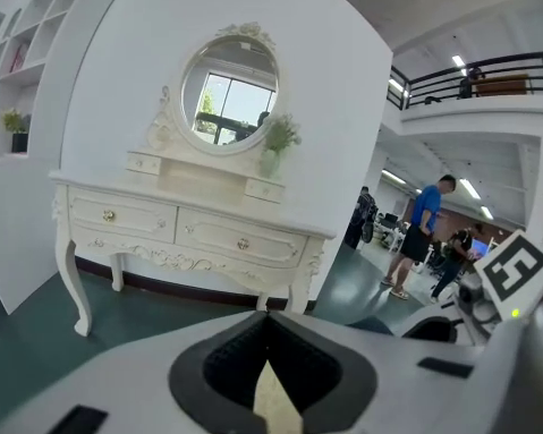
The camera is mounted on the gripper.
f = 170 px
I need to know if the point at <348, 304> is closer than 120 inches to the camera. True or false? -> true
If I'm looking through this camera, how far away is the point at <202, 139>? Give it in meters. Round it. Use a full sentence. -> From the lens, the point at <202, 139> is about 0.76 meters away.
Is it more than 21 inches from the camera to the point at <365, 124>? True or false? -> true
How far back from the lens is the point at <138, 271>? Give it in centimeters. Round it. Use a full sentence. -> From where the picture was taken, the point at <138, 271> is about 88 centimeters away.
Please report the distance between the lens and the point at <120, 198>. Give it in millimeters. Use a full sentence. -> Seen from the camera, the point at <120, 198> lies at a depth of 390 millimeters.
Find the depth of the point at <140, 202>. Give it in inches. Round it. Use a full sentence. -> The point at <140, 202> has a depth from the camera of 16 inches.
